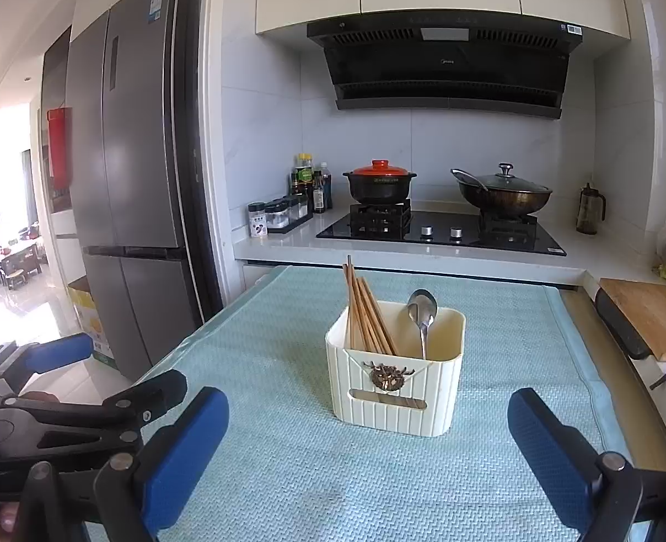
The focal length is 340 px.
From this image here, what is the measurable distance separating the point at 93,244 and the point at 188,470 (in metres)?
1.623

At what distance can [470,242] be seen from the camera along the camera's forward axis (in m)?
0.906

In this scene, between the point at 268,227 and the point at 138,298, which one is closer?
the point at 268,227

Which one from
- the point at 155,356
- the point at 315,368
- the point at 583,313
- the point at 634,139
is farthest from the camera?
the point at 155,356

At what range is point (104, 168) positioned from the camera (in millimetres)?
1093

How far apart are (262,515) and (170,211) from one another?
972mm

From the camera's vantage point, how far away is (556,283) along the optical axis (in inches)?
28.82

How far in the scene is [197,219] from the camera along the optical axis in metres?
0.971

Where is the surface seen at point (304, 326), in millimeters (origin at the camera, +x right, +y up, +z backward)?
(-57, -109, -664)

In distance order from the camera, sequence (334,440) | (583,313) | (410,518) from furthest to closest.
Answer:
(583,313), (334,440), (410,518)

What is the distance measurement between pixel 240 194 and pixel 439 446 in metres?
0.937

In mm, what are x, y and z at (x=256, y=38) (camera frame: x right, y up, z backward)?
(-290, 820, -971)

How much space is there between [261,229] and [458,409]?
0.824 metres

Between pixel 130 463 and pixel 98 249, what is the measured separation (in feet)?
5.208

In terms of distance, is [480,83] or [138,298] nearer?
[480,83]

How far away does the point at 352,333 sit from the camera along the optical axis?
0.456 m

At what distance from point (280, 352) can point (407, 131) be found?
1.070m

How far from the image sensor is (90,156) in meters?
1.113

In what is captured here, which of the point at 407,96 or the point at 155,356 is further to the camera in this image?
the point at 155,356

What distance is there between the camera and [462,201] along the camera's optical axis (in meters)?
1.298

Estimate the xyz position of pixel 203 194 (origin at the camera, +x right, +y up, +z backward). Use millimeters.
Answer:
(-383, 226, -932)

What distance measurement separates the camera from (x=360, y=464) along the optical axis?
35.1cm

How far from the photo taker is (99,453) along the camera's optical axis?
0.299 feet
